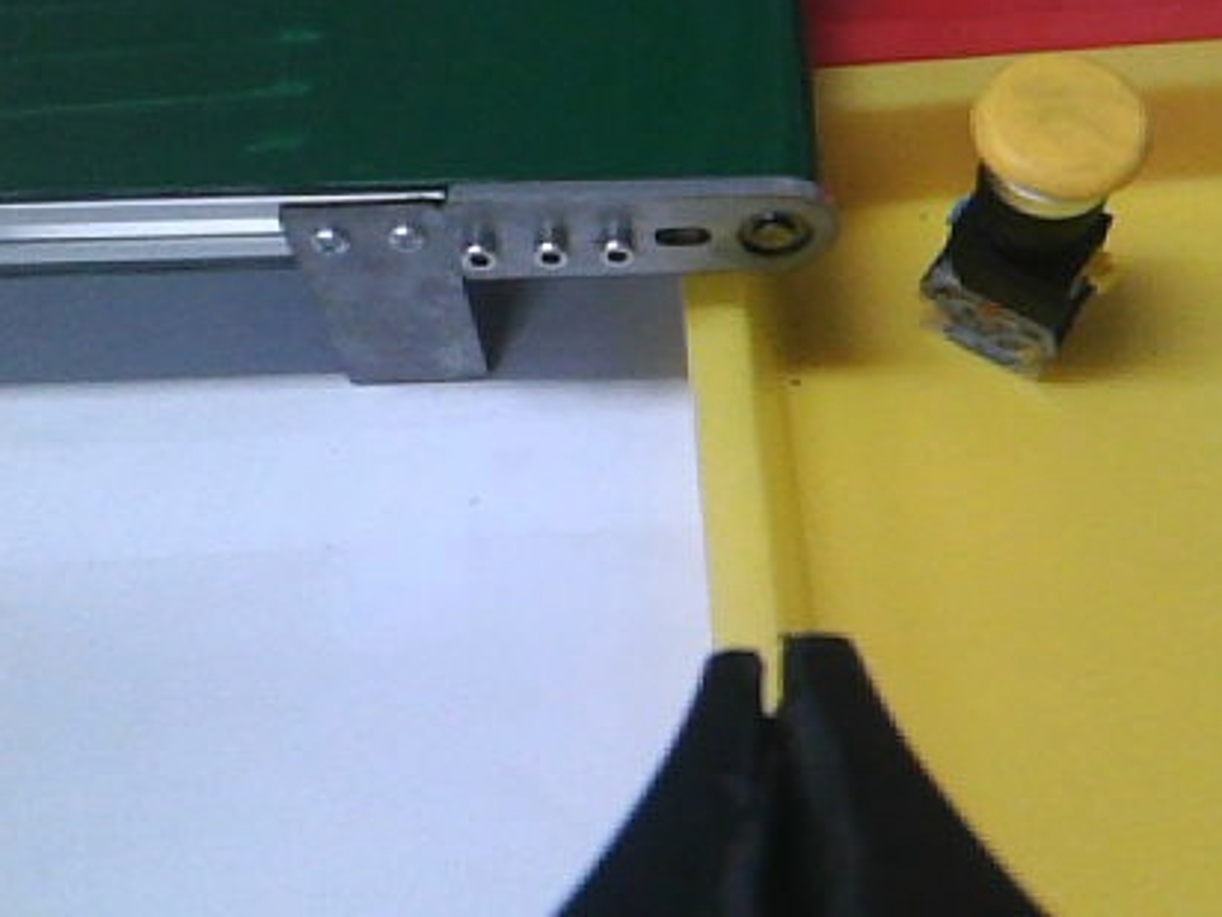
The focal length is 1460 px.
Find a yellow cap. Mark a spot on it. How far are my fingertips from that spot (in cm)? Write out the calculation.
Where the fingertips would meet: pixel (805, 761), depth ≈ 11.7 cm
Yellow cap: pixel (1057, 120), depth ≈ 30.3 cm
Ahead = object depth − fingertip depth = 30.3 − 11.7 = 18.6 cm
Right of the fingertips ≈ 5.7 cm
Down from the fingertips ≈ -8.2 cm
Distance = √(ahead² + right² + down²) = √(18.6² + 5.7² + (-8.2)²) = 21.1 cm
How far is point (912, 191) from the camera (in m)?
0.386
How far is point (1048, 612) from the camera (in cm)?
32.7
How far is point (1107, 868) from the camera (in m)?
0.299
